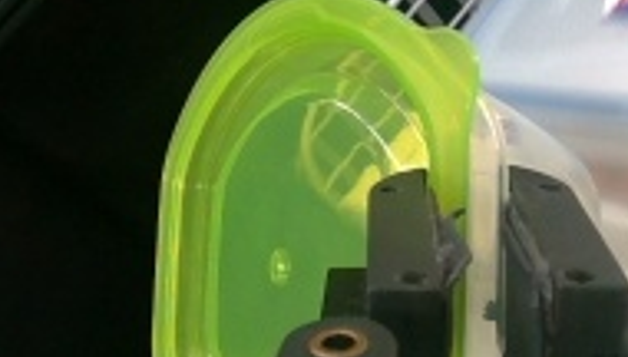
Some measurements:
- camera to pixel (71, 97) distance pls
(in m)
- 1.21 meters
- How far away does pixel (110, 110) sit from the point where this was shot in m?
- 1.24 meters
- Out of pixel (533, 24) and pixel (67, 120), which one is the farther away?
- pixel (67, 120)
- From the camera, how far is pixel (580, 137) in m?
- 0.21 meters
- dist pixel (580, 137) to pixel (110, 110) in m?
- 1.11 meters
- Is pixel (71, 325) out past 0.5 meters from the camera?
- yes
- is the camera less than 0.6 meters away from pixel (166, 100)
- no
